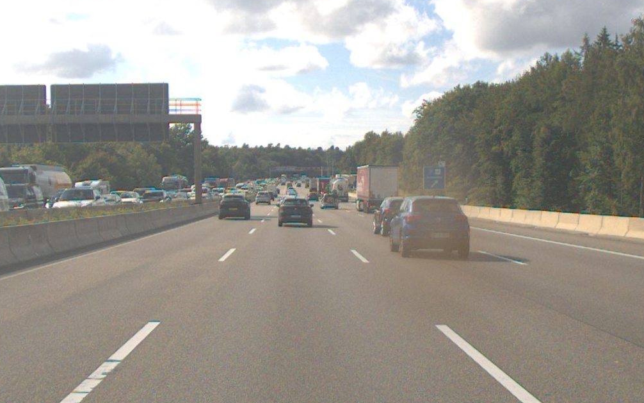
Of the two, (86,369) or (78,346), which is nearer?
(86,369)

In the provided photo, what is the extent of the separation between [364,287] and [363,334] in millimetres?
6055

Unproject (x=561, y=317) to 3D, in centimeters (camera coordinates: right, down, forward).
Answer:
(310, 143, 1343)

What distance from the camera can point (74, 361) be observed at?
9.66 meters

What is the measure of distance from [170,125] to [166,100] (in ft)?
6.15

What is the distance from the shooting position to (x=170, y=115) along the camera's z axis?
78.2 m

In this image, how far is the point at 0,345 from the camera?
1063 cm

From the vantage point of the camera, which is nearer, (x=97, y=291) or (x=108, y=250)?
(x=97, y=291)

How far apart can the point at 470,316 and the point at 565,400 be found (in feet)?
18.2

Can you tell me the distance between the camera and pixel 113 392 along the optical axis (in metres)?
8.14

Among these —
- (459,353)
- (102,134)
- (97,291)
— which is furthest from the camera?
(102,134)

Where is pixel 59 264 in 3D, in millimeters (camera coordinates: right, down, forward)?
(-5827, 1324, 22891)

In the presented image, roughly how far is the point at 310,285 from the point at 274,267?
4495 mm

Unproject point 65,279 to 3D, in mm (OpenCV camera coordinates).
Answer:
(-4619, 1341, 18609)

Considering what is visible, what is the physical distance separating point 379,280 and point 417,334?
738 cm

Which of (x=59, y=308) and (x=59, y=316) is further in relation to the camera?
(x=59, y=308)

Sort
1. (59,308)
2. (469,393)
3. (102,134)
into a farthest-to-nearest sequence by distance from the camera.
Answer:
(102,134), (59,308), (469,393)

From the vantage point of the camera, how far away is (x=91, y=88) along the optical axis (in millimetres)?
79364

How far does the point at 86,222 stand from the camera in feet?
101

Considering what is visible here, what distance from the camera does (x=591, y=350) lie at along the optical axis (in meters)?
10.5

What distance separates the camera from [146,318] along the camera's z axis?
13020mm

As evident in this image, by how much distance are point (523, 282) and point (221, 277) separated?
5580 millimetres

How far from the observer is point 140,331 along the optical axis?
38.6ft
